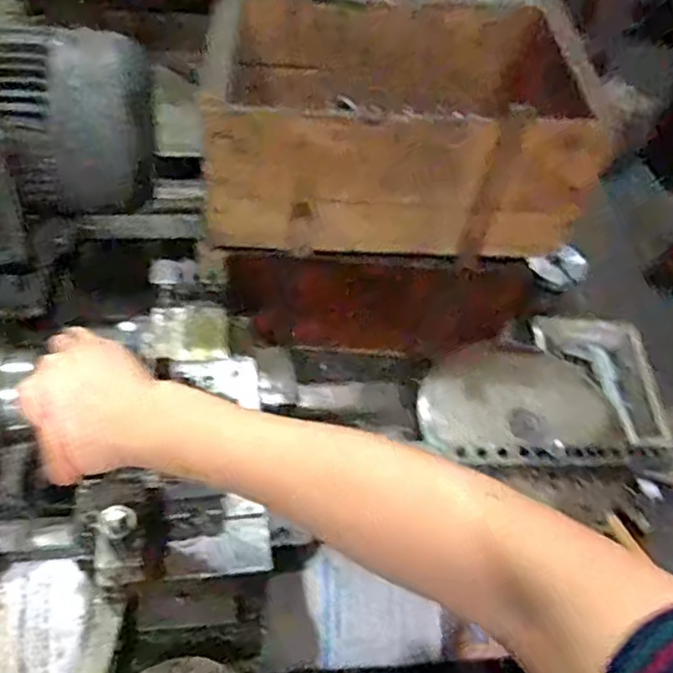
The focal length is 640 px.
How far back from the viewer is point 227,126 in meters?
0.542

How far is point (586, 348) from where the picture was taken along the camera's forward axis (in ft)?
2.675

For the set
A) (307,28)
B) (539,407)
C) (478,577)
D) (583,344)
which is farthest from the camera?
(583,344)

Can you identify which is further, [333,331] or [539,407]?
[333,331]

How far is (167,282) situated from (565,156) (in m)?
0.378

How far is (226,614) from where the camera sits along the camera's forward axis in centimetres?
43.5

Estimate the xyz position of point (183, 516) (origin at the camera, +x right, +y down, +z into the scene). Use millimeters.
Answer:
(-105, 123, 430)

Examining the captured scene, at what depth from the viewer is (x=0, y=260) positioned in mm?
646

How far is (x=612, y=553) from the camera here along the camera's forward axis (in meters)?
0.282

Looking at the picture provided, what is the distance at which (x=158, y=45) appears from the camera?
1.216m

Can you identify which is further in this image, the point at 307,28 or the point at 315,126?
the point at 307,28

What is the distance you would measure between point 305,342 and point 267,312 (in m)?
0.060

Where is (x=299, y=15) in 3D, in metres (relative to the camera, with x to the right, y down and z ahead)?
(-0.041, -0.355, 0.709)

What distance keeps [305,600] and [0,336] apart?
0.420 metres

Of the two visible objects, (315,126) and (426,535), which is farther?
(315,126)

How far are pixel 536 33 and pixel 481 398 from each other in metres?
0.371

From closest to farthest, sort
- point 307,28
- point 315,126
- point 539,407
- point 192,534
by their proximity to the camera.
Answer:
point 192,534 → point 315,126 → point 539,407 → point 307,28

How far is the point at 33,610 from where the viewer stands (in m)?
0.544

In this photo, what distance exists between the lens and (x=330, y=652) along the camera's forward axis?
0.570 meters

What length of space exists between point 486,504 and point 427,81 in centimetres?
57.1

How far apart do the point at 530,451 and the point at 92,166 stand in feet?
1.700

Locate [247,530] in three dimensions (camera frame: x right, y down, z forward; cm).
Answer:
(-6.0, 13.2, 43.0)

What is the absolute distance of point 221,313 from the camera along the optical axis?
0.610m
